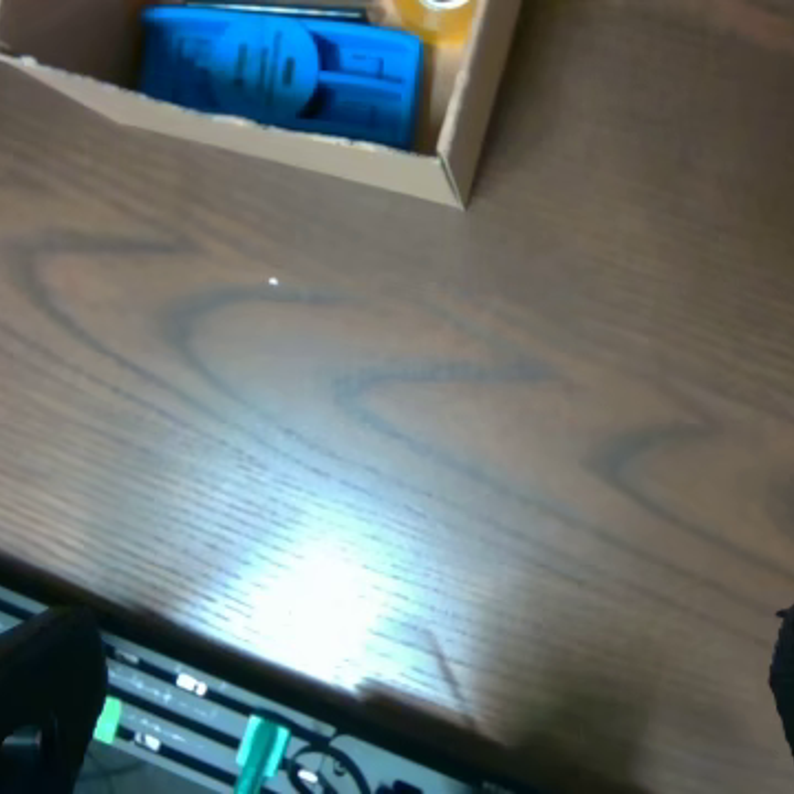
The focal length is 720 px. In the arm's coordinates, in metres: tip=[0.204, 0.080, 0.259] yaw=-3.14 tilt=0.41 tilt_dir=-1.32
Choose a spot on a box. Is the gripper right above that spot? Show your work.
Box: pixel (67, 40)
Where the gripper would land: (489, 444)
Error right in the image: about -0.188 m
Error up in the image: about 0.183 m
Image right, in the arm's axes = (cos(yaw), sin(yaw)) = (cos(-3.14), sin(-3.14)) = (-1.000, -0.002)
Image up, in the arm's axes = (-sin(yaw), cos(yaw)) = (0.002, -1.000)
Move = error right * image right + error up * image up = -0.188 * (-1.000, -0.002) + 0.183 * (0.002, -1.000) = (0.188, -0.183) m
New position = tip + move = (0.204, 0.080) + (0.188, -0.183) = (0.392, -0.103) m
Distance to move = sqrt(0.188^2 + (-0.183)^2) = 0.262 m
Lined up (within 0.02 m)? 0.262 >= 0.02, so no
